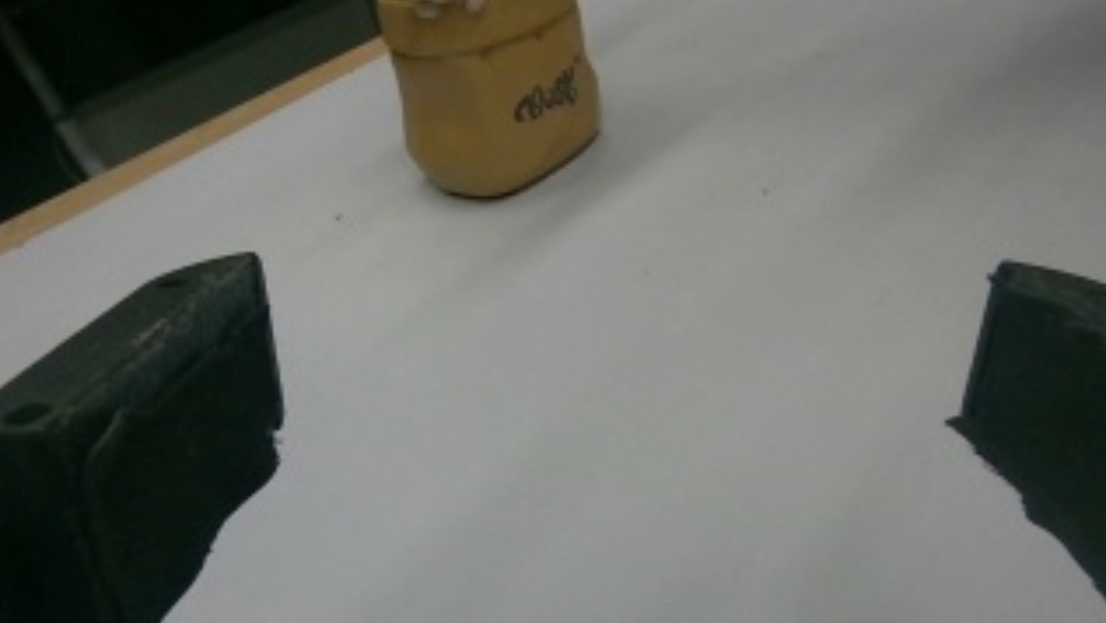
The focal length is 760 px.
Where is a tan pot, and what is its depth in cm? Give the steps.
Location: (498, 82)
Opposite edges: (399, 92), (583, 52)
Size in pixels = sqrt((583 - 399)^2 + (92 - 52)^2) = 188 px
Physical size: about 7.4 cm
Distance from the camera = focal length * physical size / size in pixels = 760 * 7.4 / 188 = 29.9 cm
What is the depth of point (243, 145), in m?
0.408
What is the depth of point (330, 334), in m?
0.259
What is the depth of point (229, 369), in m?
0.084
